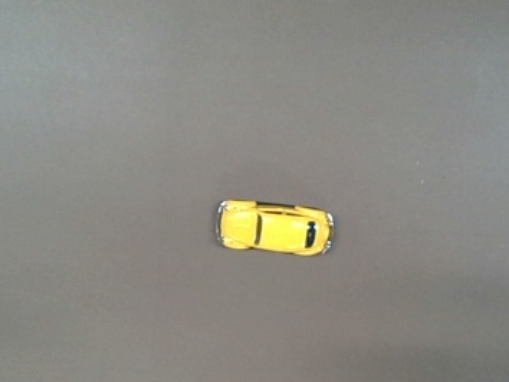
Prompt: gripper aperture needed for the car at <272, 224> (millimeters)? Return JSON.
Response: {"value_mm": 44}

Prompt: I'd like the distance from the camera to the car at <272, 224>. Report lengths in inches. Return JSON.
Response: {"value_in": 20.6}

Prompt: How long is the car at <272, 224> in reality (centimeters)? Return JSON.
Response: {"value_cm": 11.1}

